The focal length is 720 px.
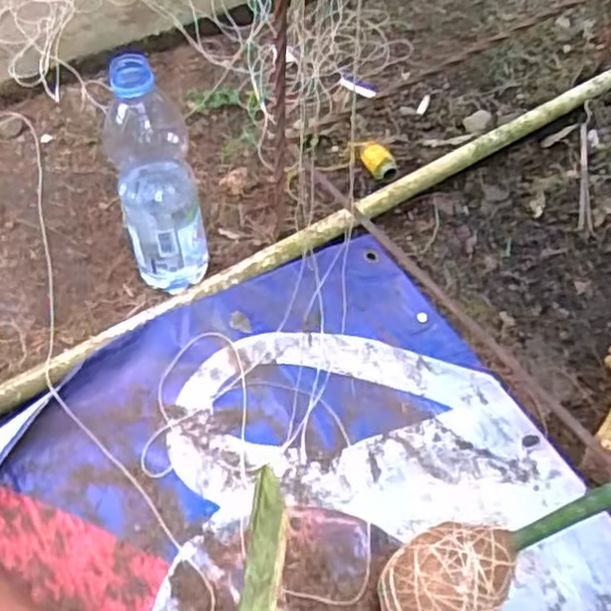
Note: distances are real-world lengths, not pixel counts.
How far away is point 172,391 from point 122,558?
0.133 m

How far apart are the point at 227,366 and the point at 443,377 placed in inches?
7.47

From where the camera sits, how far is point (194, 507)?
56.5 cm

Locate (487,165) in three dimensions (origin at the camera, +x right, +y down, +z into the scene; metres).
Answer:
(0.201, -0.155, 0.789)

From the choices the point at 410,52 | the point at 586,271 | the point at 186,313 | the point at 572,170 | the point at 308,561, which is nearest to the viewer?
the point at 308,561

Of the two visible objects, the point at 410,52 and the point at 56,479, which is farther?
the point at 410,52

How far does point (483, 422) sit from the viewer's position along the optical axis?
62.6cm

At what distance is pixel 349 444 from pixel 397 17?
0.646 m

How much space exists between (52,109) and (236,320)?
1.229 feet

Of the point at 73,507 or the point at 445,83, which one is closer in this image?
the point at 73,507

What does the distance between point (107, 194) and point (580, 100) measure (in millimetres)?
564

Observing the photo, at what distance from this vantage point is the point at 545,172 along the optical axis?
2.640 ft

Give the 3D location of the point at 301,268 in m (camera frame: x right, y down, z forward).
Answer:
(-0.004, -0.036, 0.676)

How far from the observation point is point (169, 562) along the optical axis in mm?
546

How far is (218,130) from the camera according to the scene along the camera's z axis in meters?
0.827

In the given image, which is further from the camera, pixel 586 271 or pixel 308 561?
pixel 586 271

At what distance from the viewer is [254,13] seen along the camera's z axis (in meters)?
0.902

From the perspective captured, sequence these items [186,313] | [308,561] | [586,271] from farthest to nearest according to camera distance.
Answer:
[586,271], [186,313], [308,561]

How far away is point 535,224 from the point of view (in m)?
0.762

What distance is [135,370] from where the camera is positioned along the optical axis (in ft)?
1.984

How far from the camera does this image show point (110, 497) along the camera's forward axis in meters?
0.563

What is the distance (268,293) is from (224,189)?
6.32 inches

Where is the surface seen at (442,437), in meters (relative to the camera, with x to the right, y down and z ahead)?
(0.113, 0.108, 0.617)
